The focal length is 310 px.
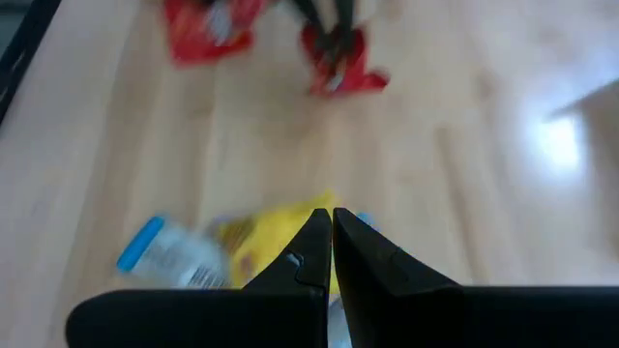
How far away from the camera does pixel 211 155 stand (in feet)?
0.73

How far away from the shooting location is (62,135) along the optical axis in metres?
0.21

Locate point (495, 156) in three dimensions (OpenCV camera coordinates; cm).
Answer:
(15.0, -1.3, 25.0)

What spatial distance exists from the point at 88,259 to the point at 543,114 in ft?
1.19

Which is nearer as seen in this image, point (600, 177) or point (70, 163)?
point (70, 163)

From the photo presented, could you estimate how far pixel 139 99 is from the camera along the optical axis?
0.24 m

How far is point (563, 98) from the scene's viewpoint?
0.945 feet

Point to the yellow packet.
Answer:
(282, 241)

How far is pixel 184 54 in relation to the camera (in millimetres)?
255

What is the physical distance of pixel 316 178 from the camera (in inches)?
8.80

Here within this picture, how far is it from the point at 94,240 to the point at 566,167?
1.138 ft

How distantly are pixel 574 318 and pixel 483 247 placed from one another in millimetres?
203

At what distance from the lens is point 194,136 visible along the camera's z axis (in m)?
0.23

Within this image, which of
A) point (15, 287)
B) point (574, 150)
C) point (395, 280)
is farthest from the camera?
point (574, 150)

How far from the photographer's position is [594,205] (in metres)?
0.24

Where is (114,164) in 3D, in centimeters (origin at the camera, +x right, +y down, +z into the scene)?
(-13.0, -0.5, 21.1)

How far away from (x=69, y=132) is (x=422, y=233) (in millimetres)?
254
